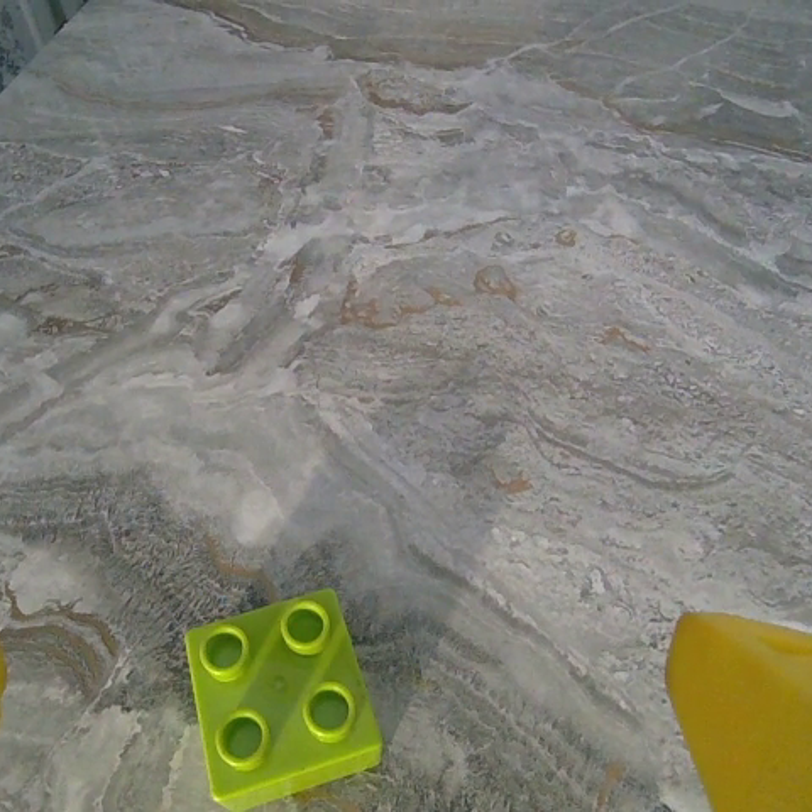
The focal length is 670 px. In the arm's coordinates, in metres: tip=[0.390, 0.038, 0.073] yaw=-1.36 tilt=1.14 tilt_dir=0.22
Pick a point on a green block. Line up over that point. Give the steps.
Green block: pixel (281, 697)
Where the gripper would land: (336, 722)
Error right in the picture ≈ -0.010 m
Error up in the picture ≈ 0.005 m
Picture right, in the arm's axes = (cos(yaw), sin(yaw)) = (cos(-1.36), sin(-1.36)) = (0.209, -0.978)
Picture up, in the arm's axes = (-sin(yaw), cos(yaw)) = (0.978, 0.209)
Move = error right · picture right + error up · picture up = -0.010 · (0.209, -0.978) + 0.005 · (0.978, 0.209) = (0.003, 0.011) m
Target = tip + move = (0.390, 0.038) + (0.003, 0.011) = (0.393, 0.049) m
Distance to move = √(0.003² + 0.011²) = 0.011 m
Lined up already (within 0.02 m)? 0.011 < 0.02, so yes
